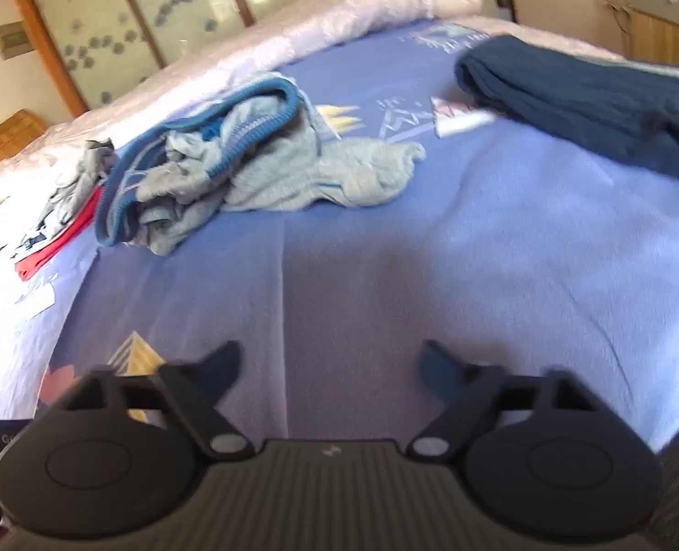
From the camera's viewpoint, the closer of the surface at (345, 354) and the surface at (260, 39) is the surface at (345, 354).
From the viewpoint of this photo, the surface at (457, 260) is 0.210 metres away.
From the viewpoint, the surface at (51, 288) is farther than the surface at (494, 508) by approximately 0.337 metres.
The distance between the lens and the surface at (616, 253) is 0.167 metres.
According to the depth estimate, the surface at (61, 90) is 1.454 metres from the camera.
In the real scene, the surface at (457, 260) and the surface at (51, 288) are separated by 0.531 metres, point to point.
